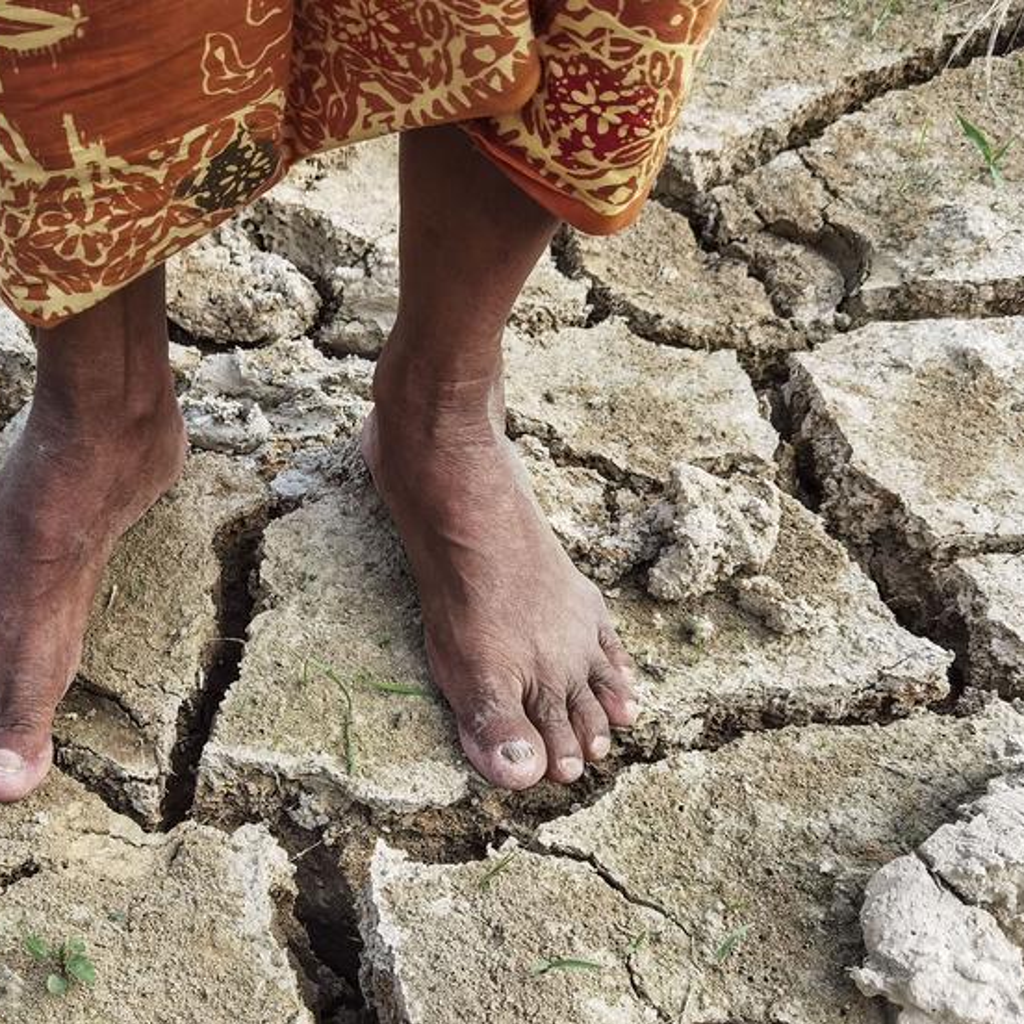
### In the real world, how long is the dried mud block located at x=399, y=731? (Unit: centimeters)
33.9 cm.

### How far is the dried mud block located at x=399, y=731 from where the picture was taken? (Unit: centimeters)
89.8 cm.

